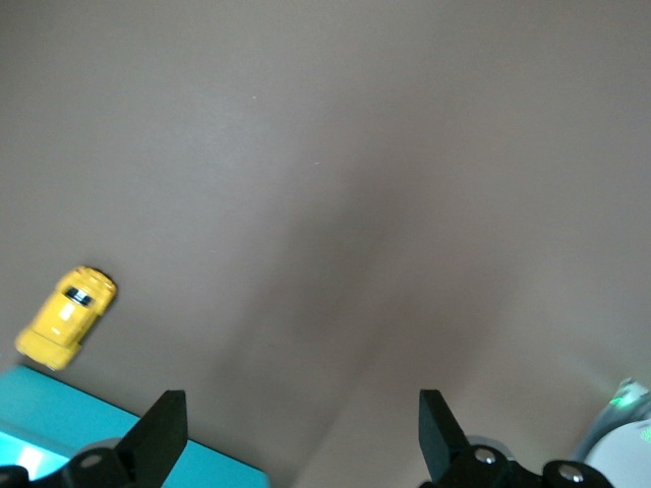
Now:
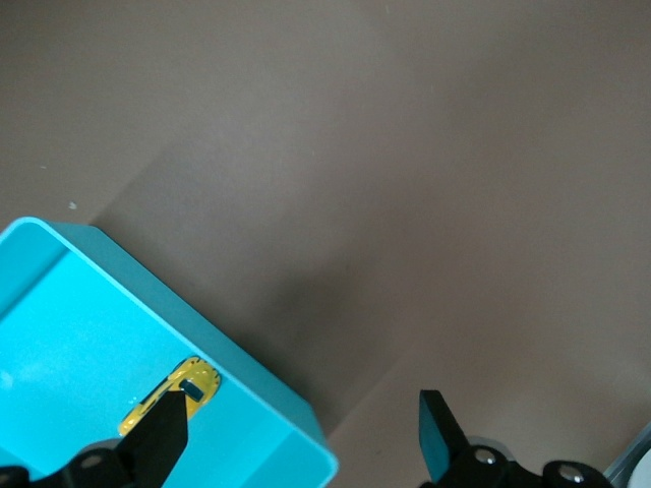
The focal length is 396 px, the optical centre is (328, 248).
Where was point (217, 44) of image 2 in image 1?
[96, 173]
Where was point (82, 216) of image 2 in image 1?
[7, 354]
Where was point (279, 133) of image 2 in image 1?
[175, 243]
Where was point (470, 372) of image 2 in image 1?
[405, 417]
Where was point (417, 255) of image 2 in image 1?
[333, 325]
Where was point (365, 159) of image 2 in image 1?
[264, 248]
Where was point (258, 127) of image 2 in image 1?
[154, 242]
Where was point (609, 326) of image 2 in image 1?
[537, 350]
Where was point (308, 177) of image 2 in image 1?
[212, 277]
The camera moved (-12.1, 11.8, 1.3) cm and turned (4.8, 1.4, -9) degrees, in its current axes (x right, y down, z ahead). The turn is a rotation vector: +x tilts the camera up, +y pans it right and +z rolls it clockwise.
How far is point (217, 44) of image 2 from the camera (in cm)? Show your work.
In image 1: (96, 173)
Lens distortion: small
Without the rotation = (96, 173) rotated by (-4.8, -1.4, 9) degrees = (99, 170)
Parallax in y = 170 − 44 = 126 px
Pixels from centre = 170 − 248 = -78 px
Depth = (focal length × move down − pixels from centre × move ahead) / parallax = (396 × 11.8 − (-78) × 1.3) / 126 = (4672.8 − (-101.4)) / 126 = 4774.2 / 126 = 37.9 cm
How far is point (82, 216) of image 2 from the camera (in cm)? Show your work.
In image 1: (7, 354)
Lens distortion: small
Without the rotation = (7, 354) rotated by (-4.8, -1.4, 9) degrees = (-32, 338)
Parallax in y = 338 − 216 = 122 px
Pixels from centre = 338 − 248 = 90 px
Depth = (focal length × move down − pixels from centre × move ahead) / parallax = (396 × 11.8 − 90 × 1.3) / 122 = (4672.8 − 117) / 122 = 4555.8 / 122 = 37.3 cm
